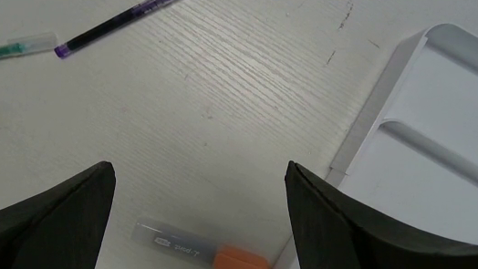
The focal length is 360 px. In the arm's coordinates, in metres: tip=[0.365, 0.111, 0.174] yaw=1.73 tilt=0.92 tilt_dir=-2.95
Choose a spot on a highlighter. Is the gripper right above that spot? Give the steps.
Highlighter: pixel (233, 262)
Going straight down, the gripper lands at: (216, 154)
Gap right in the image ≈ 0.015 m
Gap up in the image ≈ -0.089 m
Image right, in the arm's axes = (cos(yaw), sin(yaw)) = (cos(1.73), sin(1.73)) = (-0.159, 0.987)
Image up, in the arm's axes = (-sin(yaw), cos(yaw)) = (-0.987, -0.159)
Move = gap right * image right + gap up * image up = 0.015 * (-0.159, 0.987) + (-0.089) * (-0.987, -0.159) = (0.085, 0.029) m
Goal = tip + move = (0.365, 0.111) + (0.085, 0.029) = (0.450, 0.140) m
Distance to move = sqrt(0.085^2 + 0.029^2) = 0.090 m
Lined up (within 0.02 m)? 0.090 >= 0.02, so no
